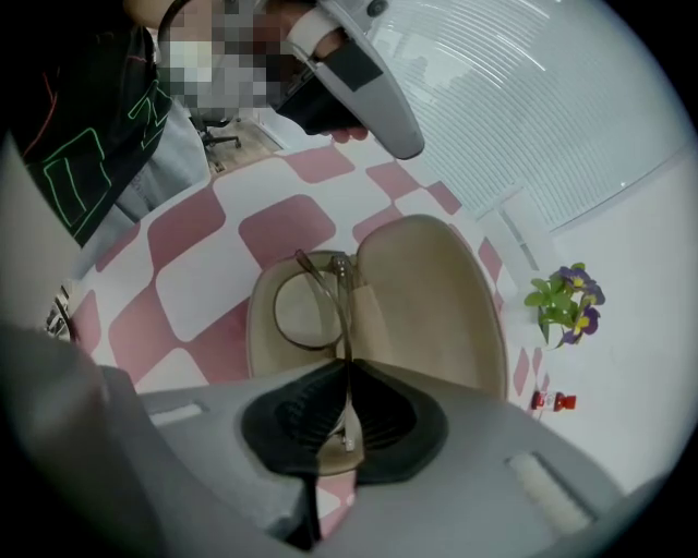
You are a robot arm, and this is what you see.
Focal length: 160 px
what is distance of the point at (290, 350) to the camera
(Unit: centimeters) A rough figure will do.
12
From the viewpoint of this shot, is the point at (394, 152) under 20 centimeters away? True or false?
True.
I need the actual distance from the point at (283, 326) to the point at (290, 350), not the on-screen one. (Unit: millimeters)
21
